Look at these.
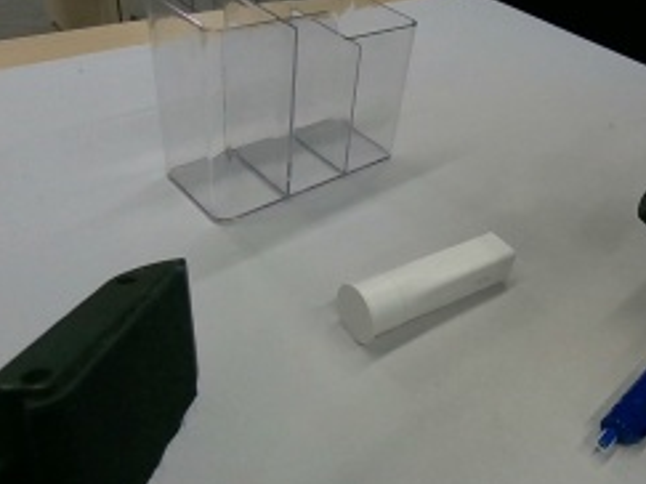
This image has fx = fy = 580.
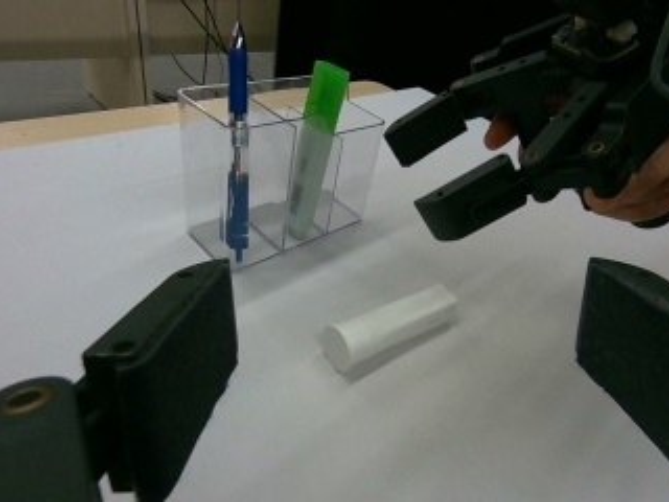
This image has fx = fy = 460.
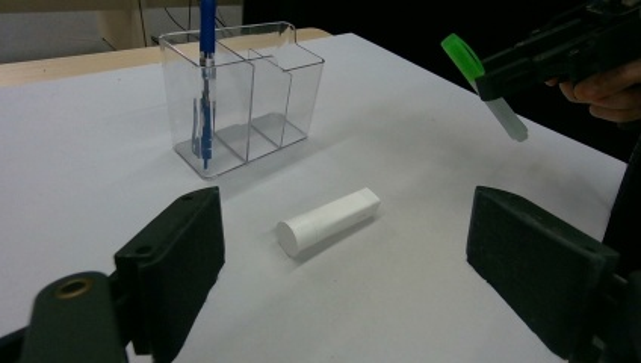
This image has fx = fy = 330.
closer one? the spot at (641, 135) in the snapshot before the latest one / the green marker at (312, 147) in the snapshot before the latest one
the spot at (641, 135) in the snapshot before the latest one

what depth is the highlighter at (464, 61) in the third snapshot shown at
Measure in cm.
28.5cm

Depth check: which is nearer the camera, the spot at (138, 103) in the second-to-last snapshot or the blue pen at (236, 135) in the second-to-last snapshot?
the blue pen at (236, 135) in the second-to-last snapshot

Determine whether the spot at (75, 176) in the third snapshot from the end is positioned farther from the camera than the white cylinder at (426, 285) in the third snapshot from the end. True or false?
true

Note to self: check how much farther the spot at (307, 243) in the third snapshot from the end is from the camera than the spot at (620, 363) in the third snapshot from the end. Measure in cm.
4.9cm

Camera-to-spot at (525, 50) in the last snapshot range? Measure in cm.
28.7cm

